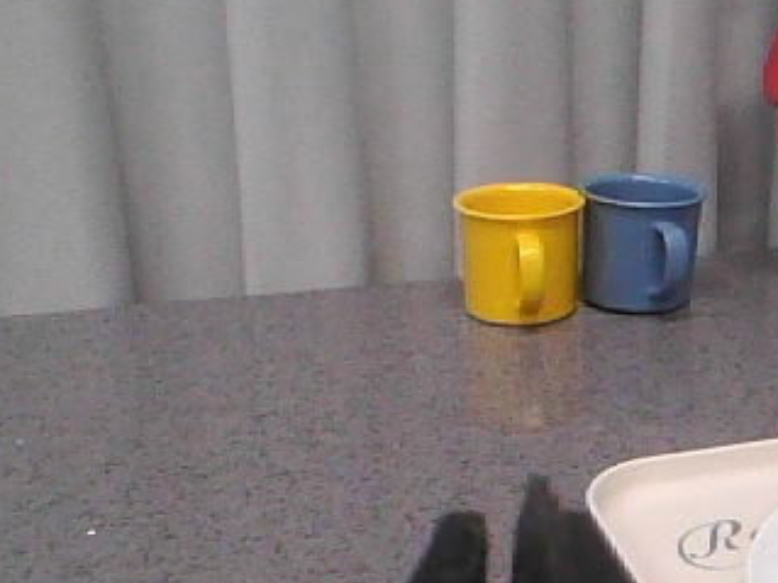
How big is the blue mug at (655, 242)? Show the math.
Actual size ~ 6.7 cm
Edges: (586, 242), (696, 242)
Size in the image = 696 - 586 = 110 px
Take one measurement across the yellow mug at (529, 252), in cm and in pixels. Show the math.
Actual size ~ 6.7 cm
Edges: (464, 252), (579, 252)
Size in the image = 579 - 464 = 115 px
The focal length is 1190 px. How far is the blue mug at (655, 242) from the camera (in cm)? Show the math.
Depth = focal length * actual size / size in the image = 1190 * 6.7 / 110 = 72.5 cm
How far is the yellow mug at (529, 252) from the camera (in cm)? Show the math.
Depth = focal length * actual size / size in the image = 1190 * 6.7 / 115 = 69.3 cm
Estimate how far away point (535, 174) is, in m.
0.78
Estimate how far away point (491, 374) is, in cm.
63.1
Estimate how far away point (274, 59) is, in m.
0.71
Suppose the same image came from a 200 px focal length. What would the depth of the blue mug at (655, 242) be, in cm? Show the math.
Depth = focal length * actual size / size in the image = 200 * 6.7 / 110 = 12.2 cm
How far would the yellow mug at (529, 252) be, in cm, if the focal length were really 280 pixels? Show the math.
Depth = focal length * actual size / size in the image = 280 * 6.7 / 115 = 16.3 cm
